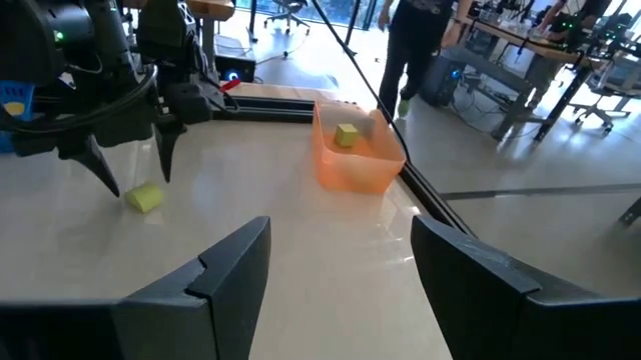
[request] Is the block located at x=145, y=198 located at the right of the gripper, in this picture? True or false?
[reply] false
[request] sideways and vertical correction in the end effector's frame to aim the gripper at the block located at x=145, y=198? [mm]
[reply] left 211 mm, down 99 mm
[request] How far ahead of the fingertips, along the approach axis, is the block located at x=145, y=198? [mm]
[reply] 245 mm
